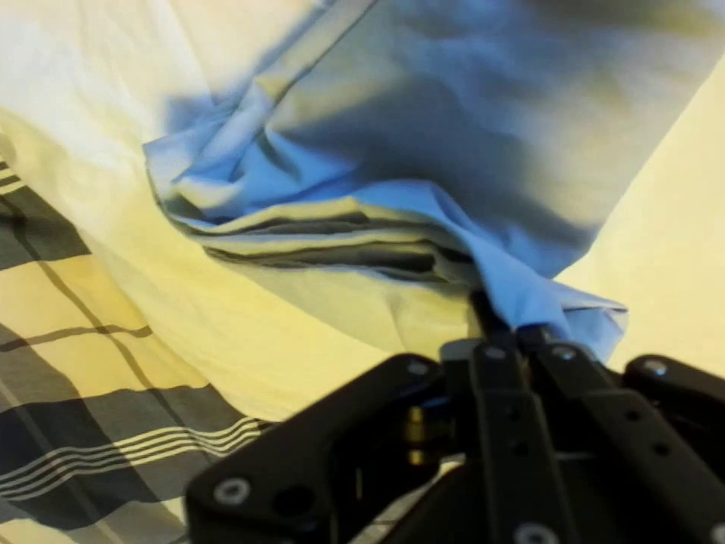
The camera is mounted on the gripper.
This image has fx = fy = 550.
Point column 131, row 278 and point column 376, row 370 differ in depth, and the closer of them is point column 376, row 370.
Point column 86, row 109 and point column 376, row 370 sit about 243 millimeters from each other.
Point column 502, row 445 and point column 310, row 343 differ in depth, and the closer of them is point column 502, row 445.
The scene depth at point column 86, row 109 is 288 millimeters.
Point column 513, row 363 lies at a distance from point column 131, row 278 of about 305 millimeters.
In terms of distance to the camera, between point column 602, row 520 and point column 513, row 363 the larger belongs to point column 513, row 363.
The actual distance between point column 310, row 343 and point column 602, row 520 is close to 273 millimeters.
